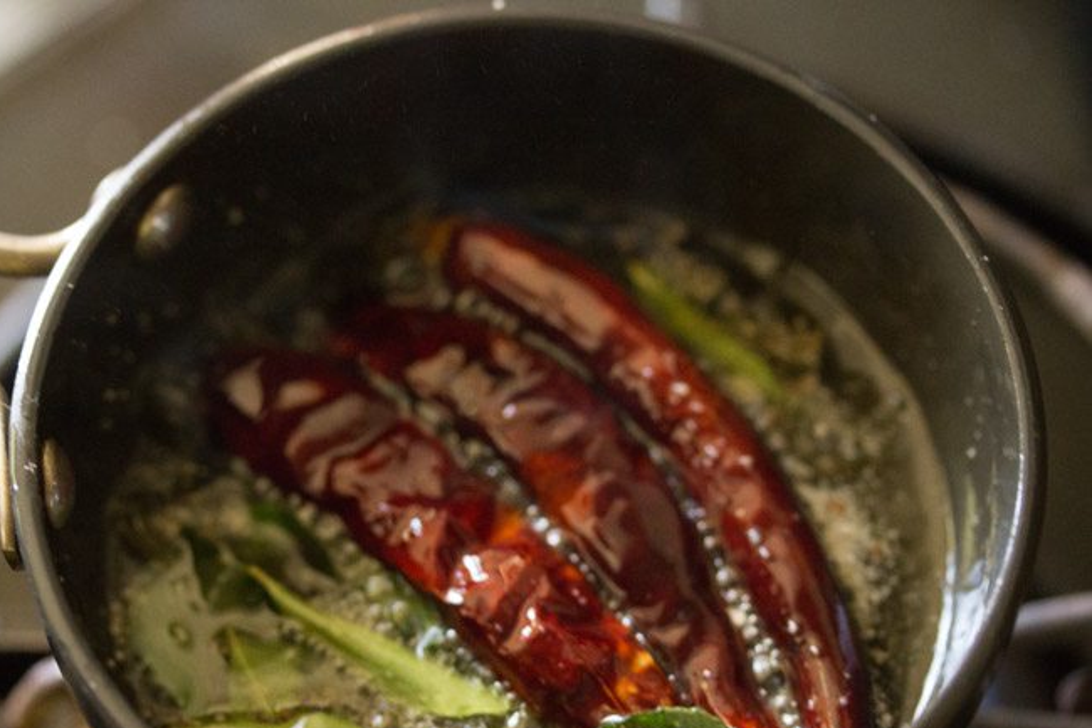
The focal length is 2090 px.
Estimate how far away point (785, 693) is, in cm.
21.8
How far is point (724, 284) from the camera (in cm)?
25.3
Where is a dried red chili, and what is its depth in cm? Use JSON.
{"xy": [701, 466], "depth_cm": 23.5}
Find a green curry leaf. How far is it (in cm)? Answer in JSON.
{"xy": [388, 661], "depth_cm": 22.0}
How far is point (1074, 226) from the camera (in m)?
0.289
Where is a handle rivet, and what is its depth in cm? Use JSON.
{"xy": [57, 483], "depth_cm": 20.8}
